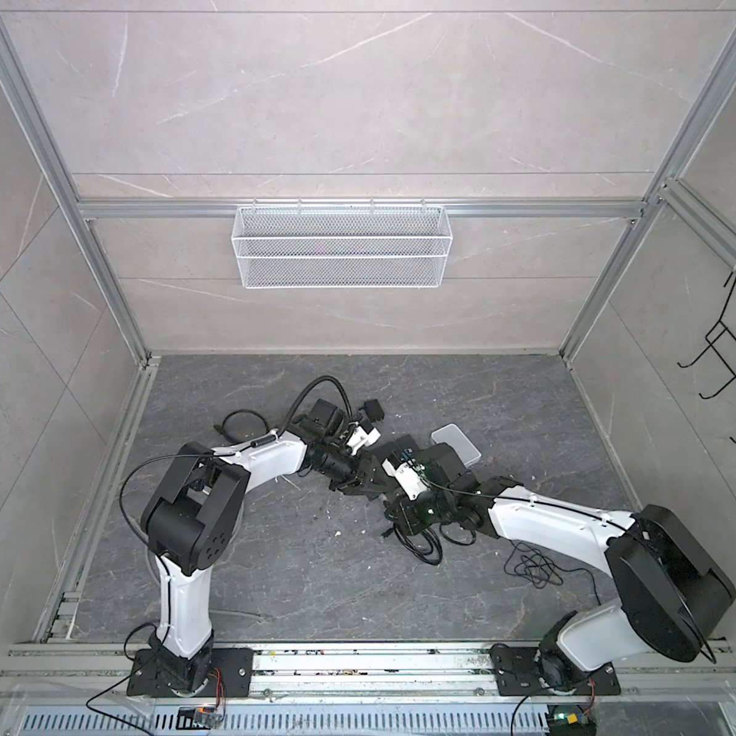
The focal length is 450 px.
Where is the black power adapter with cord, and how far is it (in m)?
(374, 410), 1.098 m
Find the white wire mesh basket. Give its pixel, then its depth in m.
(408, 251), 0.909 m
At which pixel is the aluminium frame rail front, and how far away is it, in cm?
(29, 671), 76.4 cm
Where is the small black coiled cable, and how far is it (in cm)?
(221, 428), 106.2 cm
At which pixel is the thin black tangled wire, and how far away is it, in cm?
(526, 560), 86.9 cm
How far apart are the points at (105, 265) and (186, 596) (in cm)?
80.3
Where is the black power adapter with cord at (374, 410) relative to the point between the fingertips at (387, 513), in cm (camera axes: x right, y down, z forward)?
-0.8, -19.4, 21.5
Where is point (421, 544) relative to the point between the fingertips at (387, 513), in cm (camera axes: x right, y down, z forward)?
6.7, 6.4, 0.9
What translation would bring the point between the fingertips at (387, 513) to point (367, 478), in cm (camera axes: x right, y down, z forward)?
-4.6, -8.3, -6.4
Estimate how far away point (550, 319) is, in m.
1.194
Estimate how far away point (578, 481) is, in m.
0.990
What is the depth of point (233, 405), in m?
1.125
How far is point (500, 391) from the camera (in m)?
1.152
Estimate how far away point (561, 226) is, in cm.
99.4
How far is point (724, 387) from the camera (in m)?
0.767
